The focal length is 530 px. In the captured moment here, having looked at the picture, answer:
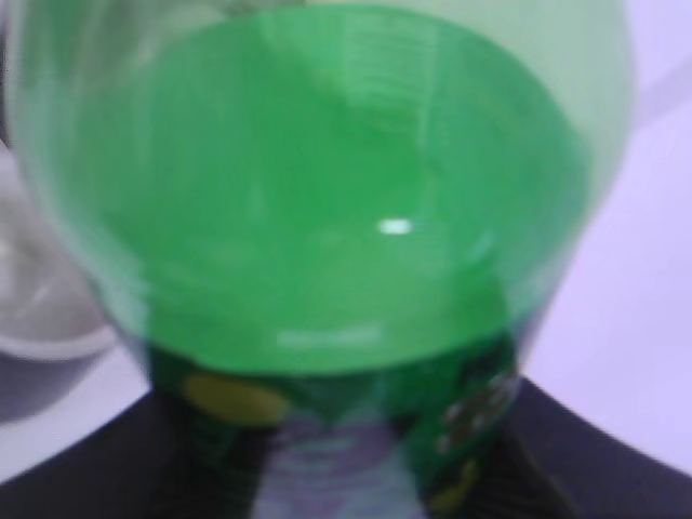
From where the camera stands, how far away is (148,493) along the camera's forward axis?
0.193ft

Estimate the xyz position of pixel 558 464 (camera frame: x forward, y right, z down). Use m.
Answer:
(0.064, 0.025, 0.027)

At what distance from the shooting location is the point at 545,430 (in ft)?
0.24

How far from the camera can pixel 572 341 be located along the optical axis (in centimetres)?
35.1

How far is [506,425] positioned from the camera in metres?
0.08

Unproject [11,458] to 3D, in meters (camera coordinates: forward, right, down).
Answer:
(0.216, -0.137, 0.089)

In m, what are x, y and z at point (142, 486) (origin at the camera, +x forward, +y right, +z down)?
(0.060, -0.023, 0.028)

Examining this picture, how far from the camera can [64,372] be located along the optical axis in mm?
249

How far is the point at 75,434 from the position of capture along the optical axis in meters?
0.24

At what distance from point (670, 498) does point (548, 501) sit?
0.042ft

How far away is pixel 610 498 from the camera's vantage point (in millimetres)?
56

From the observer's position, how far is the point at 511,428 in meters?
0.07

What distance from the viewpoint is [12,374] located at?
0.23 meters
